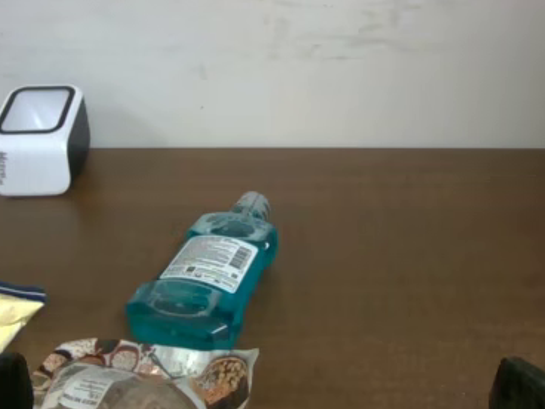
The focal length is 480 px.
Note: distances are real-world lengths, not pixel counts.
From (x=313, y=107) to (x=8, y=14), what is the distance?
382 millimetres

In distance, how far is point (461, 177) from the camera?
1.839ft

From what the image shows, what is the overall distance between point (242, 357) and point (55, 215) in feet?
1.006

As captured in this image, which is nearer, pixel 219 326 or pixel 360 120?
pixel 219 326

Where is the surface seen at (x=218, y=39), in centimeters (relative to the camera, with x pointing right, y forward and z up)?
(-6.4, 57.0, 19.7)

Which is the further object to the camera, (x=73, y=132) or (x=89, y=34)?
(x=89, y=34)

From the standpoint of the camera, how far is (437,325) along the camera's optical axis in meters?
0.350

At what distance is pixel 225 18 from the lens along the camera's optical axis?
21.98 inches

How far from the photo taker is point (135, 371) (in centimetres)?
28.6

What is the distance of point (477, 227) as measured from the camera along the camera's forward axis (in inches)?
18.36

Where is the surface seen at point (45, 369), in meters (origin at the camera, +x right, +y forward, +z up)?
(-0.147, 0.306, -0.107)

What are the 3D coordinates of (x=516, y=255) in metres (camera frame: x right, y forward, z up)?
(0.214, 0.427, -0.045)

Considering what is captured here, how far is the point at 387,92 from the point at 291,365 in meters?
0.399

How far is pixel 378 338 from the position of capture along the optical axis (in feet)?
1.108

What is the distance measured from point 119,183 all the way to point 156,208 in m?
0.080

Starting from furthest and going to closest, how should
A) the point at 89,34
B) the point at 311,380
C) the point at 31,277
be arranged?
the point at 89,34, the point at 31,277, the point at 311,380

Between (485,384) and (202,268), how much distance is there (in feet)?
0.655

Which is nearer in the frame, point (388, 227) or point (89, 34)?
point (388, 227)

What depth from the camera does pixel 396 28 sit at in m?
0.565

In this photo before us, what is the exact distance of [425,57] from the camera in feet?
1.905

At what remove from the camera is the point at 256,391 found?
29.8cm

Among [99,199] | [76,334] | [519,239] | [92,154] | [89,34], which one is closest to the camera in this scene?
[76,334]

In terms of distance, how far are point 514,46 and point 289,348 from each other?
46.7cm
